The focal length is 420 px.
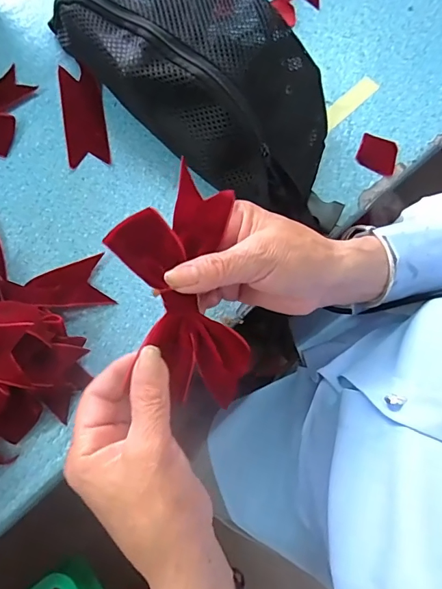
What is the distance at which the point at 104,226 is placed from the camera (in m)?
0.363

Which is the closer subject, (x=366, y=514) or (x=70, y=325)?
(x=366, y=514)

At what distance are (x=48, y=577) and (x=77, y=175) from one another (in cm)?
41.6

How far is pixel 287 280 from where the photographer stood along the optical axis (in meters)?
0.268

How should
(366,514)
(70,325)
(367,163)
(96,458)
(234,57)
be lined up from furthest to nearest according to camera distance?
1. (367,163)
2. (70,325)
3. (234,57)
4. (366,514)
5. (96,458)

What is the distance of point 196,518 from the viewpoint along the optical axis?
0.218 m

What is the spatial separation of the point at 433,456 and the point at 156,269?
0.592 feet

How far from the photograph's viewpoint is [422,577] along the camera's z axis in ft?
0.682

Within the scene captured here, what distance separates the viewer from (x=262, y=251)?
0.849 ft

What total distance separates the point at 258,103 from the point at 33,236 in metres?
0.218

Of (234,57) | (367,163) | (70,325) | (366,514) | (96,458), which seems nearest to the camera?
(96,458)

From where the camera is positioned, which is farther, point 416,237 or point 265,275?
point 416,237

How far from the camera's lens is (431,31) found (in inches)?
16.83

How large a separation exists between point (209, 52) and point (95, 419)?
0.269m

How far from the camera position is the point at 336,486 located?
27.8 cm

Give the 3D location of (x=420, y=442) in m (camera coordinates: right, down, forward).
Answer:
(0.107, 0.080, 0.244)

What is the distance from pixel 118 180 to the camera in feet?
1.226

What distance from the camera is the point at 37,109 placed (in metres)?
0.384

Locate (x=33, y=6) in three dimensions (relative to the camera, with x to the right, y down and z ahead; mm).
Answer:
(-194, -297, 411)

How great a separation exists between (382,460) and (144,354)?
15.0 centimetres

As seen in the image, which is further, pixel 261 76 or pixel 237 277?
pixel 261 76

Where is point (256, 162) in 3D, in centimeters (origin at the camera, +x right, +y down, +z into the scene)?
(2.7, -10.5, 33.6)

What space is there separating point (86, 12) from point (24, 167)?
140mm
